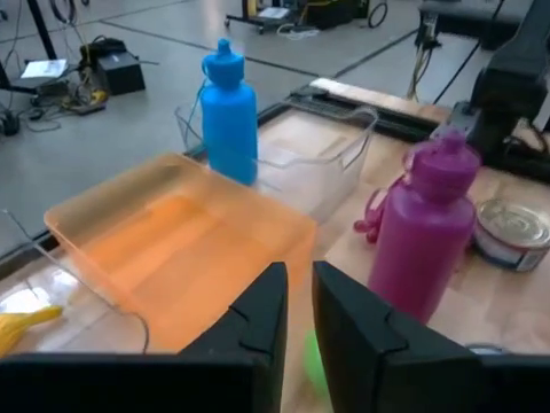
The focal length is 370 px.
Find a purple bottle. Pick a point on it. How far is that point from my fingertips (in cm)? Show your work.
Where the fingertips would meet: at (301, 274), depth ≈ 11.0 cm
Purple bottle: at (427, 219), depth ≈ 30.3 cm
Forward = object depth − fingertip depth = 30.3 − 11.0 = 19.3 cm
Right of the fingertips ≈ 12.2 cm
Down from the fingertips ≈ -1.1 cm
Straight-line distance = √(forward² + right² + down²) = √(19.3² + 12.2² + (-1.1)²) = 22.9 cm
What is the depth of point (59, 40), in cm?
358.7
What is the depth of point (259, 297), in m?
0.080
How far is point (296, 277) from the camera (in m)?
0.409
